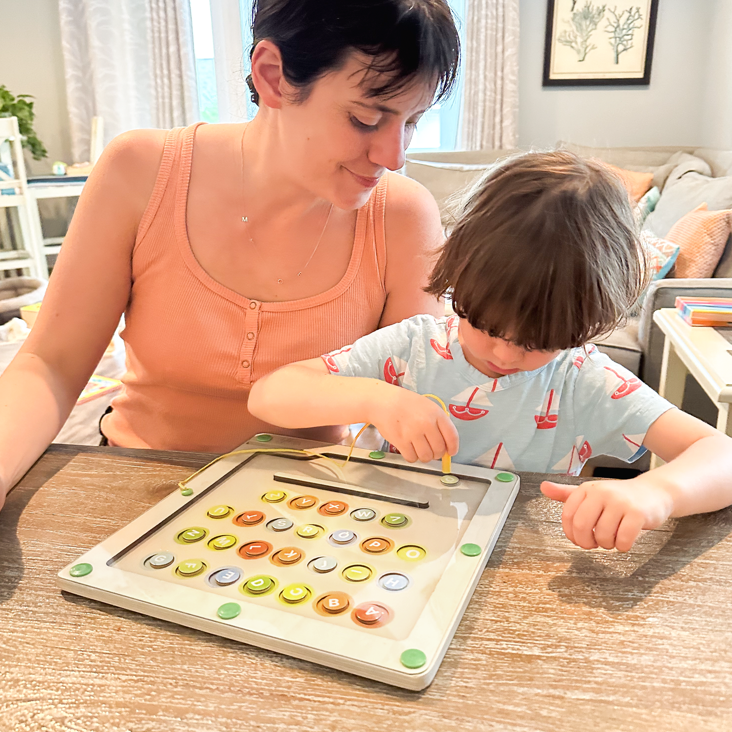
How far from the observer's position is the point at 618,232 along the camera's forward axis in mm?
756

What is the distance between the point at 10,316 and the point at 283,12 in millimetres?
2314

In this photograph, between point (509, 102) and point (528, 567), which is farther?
point (509, 102)

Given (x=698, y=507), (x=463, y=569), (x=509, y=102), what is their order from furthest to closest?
(x=509, y=102), (x=698, y=507), (x=463, y=569)

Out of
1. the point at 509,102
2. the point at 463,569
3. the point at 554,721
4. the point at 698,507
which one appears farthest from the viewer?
the point at 509,102

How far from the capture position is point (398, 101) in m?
0.84

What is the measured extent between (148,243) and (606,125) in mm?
3811

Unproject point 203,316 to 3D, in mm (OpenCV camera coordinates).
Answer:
(-242, -73, 1022)

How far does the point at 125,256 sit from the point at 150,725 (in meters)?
0.73

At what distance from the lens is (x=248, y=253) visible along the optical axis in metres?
1.06

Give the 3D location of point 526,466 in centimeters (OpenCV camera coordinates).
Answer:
(22, 14, 93)

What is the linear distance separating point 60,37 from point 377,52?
476 centimetres

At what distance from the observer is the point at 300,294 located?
106cm

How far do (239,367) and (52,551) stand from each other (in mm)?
455

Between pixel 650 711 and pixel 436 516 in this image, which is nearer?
pixel 650 711

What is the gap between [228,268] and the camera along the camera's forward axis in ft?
3.42

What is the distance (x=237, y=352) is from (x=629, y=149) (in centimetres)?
339

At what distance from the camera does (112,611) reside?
1.74ft

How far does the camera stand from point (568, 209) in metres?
0.73

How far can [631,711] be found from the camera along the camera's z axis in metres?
0.42

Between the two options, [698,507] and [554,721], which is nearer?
[554,721]

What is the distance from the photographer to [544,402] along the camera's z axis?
0.91m

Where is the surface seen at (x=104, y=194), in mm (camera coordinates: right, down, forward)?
(-376, -246, 984)
